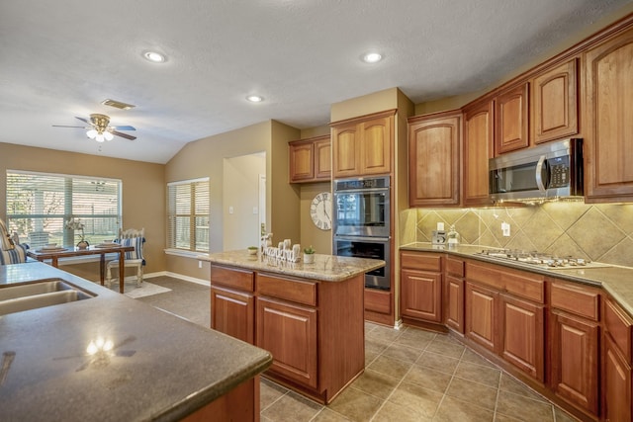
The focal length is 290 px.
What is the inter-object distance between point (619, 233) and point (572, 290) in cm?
80

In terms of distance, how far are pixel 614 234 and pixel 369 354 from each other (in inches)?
85.7

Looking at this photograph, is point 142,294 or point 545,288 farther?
point 142,294

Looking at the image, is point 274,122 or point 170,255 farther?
point 170,255

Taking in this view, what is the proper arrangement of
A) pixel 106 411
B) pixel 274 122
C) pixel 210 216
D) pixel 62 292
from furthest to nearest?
1. pixel 210 216
2. pixel 274 122
3. pixel 62 292
4. pixel 106 411

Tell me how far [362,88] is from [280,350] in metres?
2.84

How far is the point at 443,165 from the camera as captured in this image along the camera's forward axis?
132 inches

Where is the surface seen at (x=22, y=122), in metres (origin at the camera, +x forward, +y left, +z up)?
(4.14, 4.15, 1.25)

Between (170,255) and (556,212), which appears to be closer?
(556,212)

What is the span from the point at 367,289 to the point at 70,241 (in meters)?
5.36

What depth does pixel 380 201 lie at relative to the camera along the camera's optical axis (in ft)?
11.3

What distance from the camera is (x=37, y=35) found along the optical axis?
229cm

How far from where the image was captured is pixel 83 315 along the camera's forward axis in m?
1.11

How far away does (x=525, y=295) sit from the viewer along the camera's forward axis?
7.15 ft

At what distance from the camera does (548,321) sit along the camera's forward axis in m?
2.03

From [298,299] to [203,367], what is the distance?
4.32ft

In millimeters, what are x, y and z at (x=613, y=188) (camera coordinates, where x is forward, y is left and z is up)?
(1837, -1856, 142)

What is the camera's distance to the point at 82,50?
99.8 inches

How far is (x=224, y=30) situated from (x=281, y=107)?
1.68 metres

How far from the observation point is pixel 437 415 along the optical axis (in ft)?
6.25

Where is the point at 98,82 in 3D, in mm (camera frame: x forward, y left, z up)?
(3119, 2313, 1364)

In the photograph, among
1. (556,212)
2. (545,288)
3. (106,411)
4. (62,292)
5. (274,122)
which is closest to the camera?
(106,411)

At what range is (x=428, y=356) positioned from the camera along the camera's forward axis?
2699 mm
